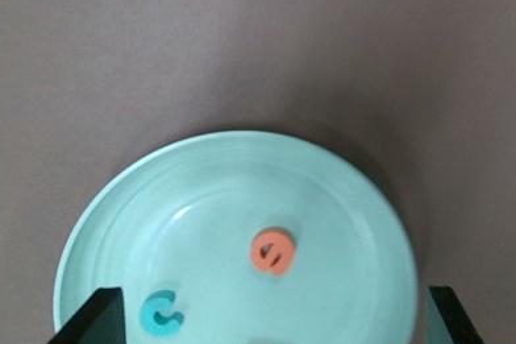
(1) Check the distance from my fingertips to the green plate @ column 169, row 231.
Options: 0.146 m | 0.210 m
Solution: 0.146 m
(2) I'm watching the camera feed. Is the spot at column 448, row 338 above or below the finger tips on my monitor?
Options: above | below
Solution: below
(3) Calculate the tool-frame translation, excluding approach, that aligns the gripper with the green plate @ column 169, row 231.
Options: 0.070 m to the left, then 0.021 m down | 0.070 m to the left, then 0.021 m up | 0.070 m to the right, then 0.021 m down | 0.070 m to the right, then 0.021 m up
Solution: 0.070 m to the left, then 0.021 m down
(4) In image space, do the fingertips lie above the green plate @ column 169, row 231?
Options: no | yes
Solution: no
